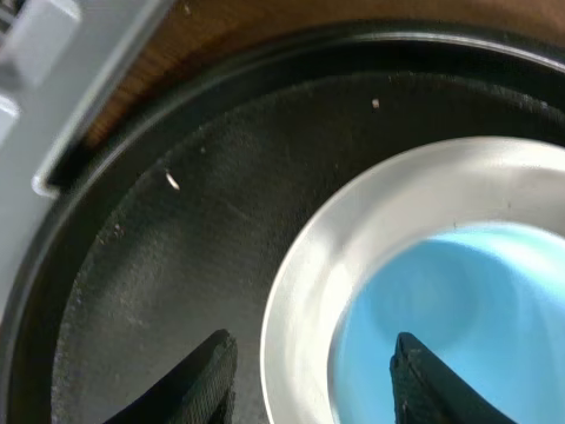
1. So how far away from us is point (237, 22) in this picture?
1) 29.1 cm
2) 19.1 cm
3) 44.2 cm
2
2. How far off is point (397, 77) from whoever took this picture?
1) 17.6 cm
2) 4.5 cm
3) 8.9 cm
1
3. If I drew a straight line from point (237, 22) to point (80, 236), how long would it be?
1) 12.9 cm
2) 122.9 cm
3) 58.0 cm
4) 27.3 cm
1
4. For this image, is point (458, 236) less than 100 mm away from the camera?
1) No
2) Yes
1
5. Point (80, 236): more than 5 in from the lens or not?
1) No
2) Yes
2
